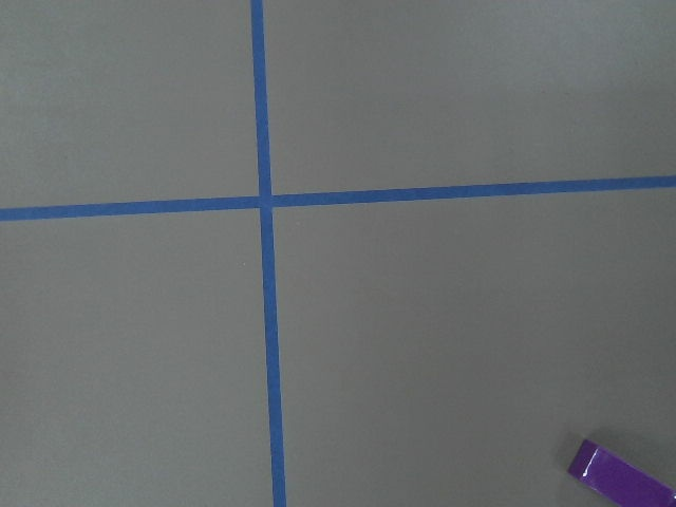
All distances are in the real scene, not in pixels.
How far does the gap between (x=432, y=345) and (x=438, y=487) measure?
0.11 metres

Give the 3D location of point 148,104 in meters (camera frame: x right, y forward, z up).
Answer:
(-0.154, 0.399, 0.124)

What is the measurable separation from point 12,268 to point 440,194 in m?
0.35

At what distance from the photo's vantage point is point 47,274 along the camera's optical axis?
38.6 centimetres

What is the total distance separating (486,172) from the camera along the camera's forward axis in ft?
1.33

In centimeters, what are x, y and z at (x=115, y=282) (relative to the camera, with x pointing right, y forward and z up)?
(-17.6, 38.8, -2.1)

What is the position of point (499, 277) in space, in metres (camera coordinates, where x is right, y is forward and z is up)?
(0.130, 0.399, -0.017)

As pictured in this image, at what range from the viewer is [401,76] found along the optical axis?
408 mm

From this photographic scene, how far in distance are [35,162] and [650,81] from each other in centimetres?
51.3

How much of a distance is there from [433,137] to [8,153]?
0.34 metres

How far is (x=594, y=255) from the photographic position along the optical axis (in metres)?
0.40

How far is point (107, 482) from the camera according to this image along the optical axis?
0.38 meters

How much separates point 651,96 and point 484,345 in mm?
256

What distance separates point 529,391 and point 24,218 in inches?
16.73

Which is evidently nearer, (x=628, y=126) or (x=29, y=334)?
(x=29, y=334)

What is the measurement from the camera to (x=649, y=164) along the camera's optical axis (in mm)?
410

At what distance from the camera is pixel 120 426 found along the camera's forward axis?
38.0 centimetres

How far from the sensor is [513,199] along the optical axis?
1.325 ft

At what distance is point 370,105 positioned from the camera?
405 millimetres

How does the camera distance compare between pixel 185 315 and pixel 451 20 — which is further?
pixel 451 20
